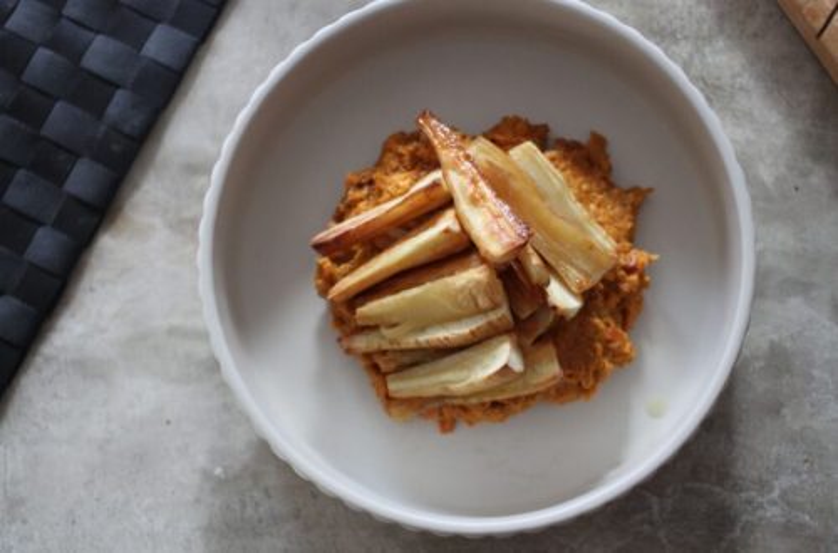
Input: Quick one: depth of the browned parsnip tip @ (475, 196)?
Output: Approx. 73.3 cm
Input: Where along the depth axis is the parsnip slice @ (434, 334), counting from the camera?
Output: Approx. 74.1 cm
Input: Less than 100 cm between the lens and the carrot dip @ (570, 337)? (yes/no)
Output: Yes
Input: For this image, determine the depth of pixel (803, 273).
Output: Approx. 80.9 cm
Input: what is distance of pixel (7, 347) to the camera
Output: Approx. 81.7 cm
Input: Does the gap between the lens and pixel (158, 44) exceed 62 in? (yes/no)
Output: No
